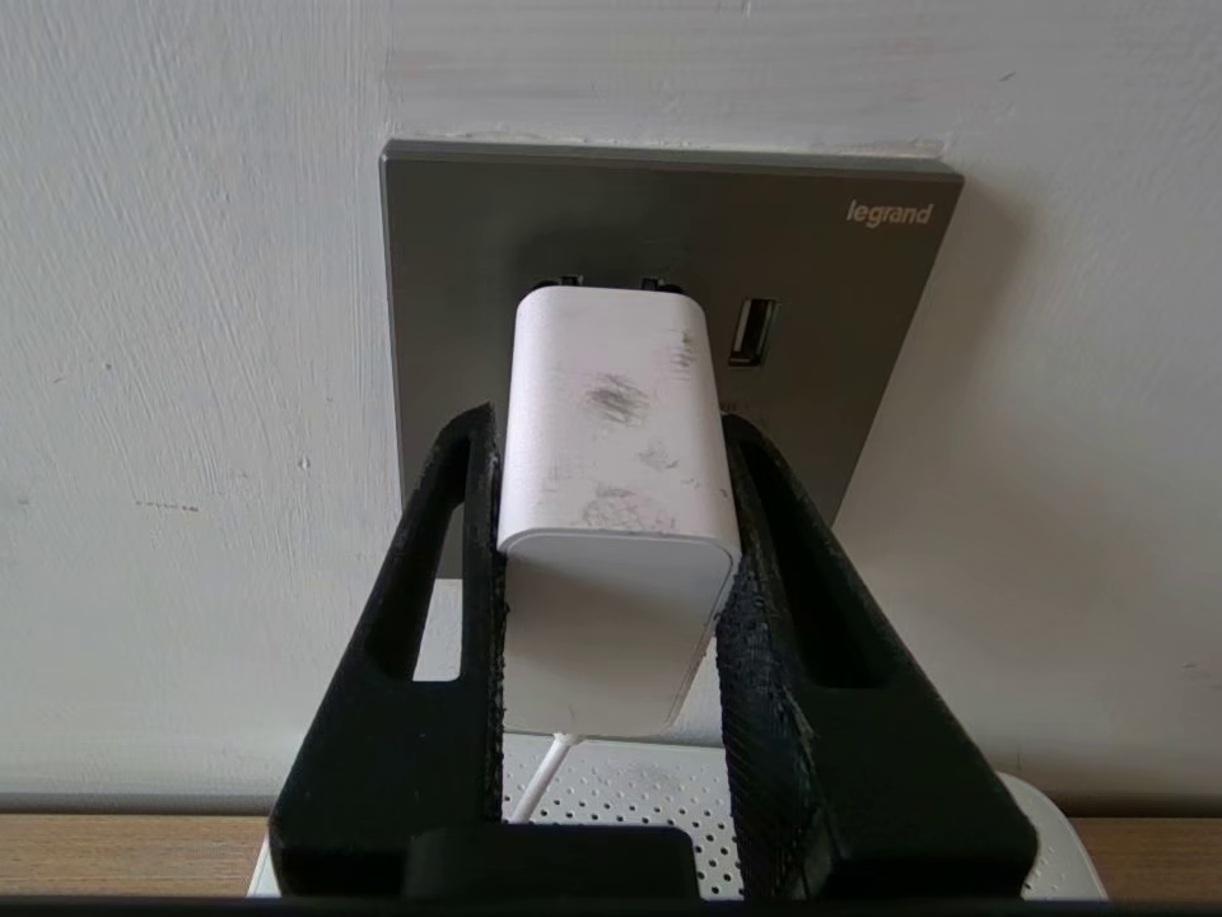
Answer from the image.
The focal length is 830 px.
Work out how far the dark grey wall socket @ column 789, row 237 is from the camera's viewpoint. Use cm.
roughly 12.9 cm
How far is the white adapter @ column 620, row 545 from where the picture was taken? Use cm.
roughly 9.8 cm
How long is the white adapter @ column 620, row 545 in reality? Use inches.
roughly 2.7 in
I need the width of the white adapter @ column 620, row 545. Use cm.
roughly 2.8 cm
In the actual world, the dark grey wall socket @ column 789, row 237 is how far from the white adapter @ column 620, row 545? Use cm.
roughly 6.3 cm
